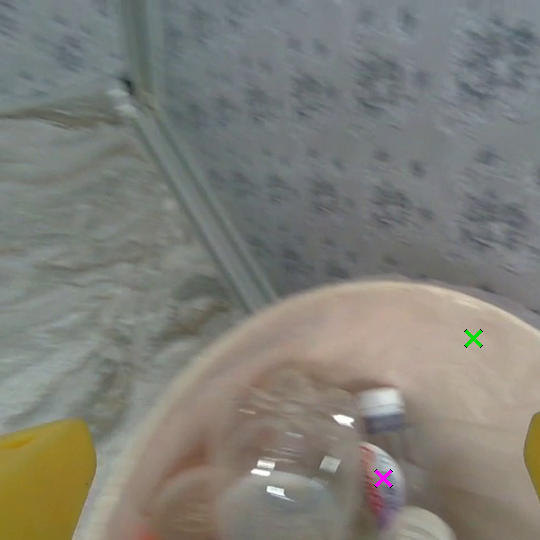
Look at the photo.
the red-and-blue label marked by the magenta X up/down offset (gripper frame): down 7.2 in
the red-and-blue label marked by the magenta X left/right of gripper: right
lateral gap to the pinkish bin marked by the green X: right 3.7 in
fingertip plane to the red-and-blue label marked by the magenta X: 5.4 in
